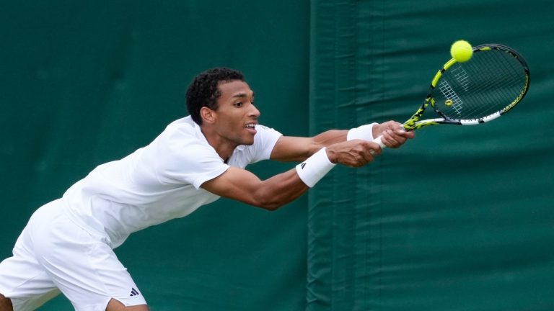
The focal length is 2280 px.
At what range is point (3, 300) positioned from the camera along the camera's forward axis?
10.8 meters

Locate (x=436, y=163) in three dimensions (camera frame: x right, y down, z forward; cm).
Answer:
(86, 4, 1220)

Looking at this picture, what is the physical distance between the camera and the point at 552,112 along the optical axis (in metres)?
11.7

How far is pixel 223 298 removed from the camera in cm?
1337

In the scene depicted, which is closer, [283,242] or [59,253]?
[59,253]

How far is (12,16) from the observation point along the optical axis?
13906 mm

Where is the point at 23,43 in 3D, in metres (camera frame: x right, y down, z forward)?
(-1.54, -0.68, 13.88)

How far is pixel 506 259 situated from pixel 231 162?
6.23ft

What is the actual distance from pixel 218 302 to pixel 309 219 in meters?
0.92

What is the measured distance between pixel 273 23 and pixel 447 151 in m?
1.52

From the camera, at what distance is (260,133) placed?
36.3ft

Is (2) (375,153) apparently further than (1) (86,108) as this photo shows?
No

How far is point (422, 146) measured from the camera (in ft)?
40.2

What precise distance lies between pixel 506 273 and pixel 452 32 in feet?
4.28

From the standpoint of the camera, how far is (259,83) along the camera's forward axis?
1323 cm

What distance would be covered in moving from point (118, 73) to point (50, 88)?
47cm

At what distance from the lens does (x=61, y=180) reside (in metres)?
13.8

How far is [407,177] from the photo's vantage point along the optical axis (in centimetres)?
1230

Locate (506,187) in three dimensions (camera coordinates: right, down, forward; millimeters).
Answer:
(1198, 168, 11922)

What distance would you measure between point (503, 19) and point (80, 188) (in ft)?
8.24
